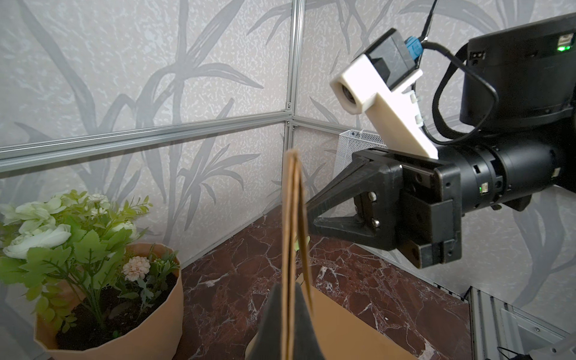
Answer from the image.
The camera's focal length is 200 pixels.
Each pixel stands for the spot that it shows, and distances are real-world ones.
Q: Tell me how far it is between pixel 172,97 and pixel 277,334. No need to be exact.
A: 56 cm
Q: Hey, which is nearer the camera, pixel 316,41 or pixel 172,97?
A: pixel 172,97
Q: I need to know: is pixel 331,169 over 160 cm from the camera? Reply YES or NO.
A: NO
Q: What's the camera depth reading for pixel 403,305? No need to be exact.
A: 56 cm
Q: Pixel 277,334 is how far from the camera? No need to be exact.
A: 7 cm
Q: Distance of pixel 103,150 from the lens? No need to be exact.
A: 39 cm
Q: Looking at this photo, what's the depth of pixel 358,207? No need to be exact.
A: 18 cm
